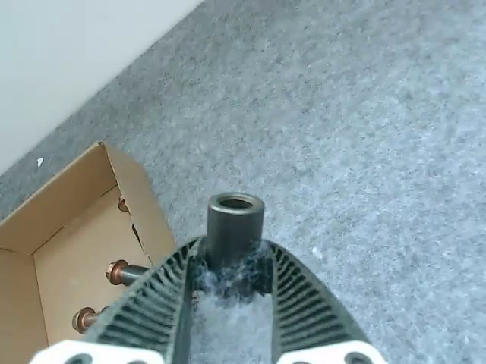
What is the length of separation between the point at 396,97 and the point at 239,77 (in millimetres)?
143

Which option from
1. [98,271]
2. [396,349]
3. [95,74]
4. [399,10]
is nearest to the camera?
[396,349]

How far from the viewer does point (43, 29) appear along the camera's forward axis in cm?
33.6

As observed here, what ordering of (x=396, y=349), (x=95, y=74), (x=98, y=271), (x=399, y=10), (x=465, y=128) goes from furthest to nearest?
(x=95, y=74)
(x=98, y=271)
(x=399, y=10)
(x=465, y=128)
(x=396, y=349)

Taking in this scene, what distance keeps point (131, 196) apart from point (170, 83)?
0.483 feet

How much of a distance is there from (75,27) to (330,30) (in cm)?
25.4

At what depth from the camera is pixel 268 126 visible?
0.949ft

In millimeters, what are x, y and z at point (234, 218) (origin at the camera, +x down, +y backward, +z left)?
(12, -107, 5)

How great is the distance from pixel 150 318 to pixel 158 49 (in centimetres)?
36.4

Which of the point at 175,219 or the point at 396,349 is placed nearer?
the point at 396,349

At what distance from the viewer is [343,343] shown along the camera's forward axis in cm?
7.7

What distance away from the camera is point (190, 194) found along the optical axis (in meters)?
0.298

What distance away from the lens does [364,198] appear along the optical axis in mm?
234

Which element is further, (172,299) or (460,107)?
(460,107)

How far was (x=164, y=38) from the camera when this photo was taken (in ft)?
1.288

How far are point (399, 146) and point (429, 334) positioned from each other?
11.9 centimetres

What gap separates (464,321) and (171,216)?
22.2cm

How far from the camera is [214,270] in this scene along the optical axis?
0.112 m

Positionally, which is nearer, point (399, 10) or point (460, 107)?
point (460, 107)

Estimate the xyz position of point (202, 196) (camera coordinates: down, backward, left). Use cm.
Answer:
(1.2, -29.2, 4.1)

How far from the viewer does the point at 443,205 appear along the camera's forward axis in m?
0.213

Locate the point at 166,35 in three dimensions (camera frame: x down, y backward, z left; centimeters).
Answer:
(-16.7, -39.3, 9.8)

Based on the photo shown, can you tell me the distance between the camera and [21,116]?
0.392 metres
